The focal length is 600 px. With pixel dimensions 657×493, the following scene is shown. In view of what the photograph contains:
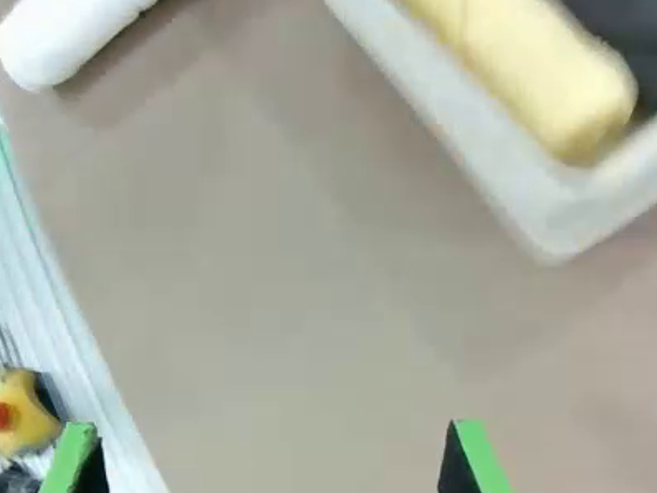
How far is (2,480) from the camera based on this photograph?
0.60m

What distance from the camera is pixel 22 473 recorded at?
613 millimetres

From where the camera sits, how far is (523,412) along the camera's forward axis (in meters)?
0.35

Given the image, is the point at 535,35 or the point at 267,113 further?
the point at 267,113

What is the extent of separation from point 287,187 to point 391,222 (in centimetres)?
8.0

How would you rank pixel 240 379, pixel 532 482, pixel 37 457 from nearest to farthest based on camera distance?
1. pixel 532 482
2. pixel 240 379
3. pixel 37 457

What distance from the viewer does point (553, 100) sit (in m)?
0.30

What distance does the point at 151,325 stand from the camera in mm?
439

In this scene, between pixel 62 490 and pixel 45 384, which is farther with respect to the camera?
pixel 45 384

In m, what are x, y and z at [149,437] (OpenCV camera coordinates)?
(-0.134, 0.143, 0.421)

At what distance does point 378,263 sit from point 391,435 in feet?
0.37

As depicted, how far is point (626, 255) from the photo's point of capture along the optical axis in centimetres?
34.6

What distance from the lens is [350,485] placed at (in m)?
0.37

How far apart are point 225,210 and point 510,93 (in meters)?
0.22

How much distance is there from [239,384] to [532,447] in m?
0.20

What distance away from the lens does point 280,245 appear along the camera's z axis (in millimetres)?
417

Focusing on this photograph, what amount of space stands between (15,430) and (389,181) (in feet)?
1.59

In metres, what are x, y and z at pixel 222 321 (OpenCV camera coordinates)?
(-0.075, 0.053, 0.420)

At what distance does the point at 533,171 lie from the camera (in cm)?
25.5

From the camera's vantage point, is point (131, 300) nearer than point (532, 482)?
No

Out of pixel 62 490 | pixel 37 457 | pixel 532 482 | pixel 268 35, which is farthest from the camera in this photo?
pixel 37 457

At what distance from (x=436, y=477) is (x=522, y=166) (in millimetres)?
203

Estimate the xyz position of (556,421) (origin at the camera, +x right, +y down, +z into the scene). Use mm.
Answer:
(142, 104, 340)
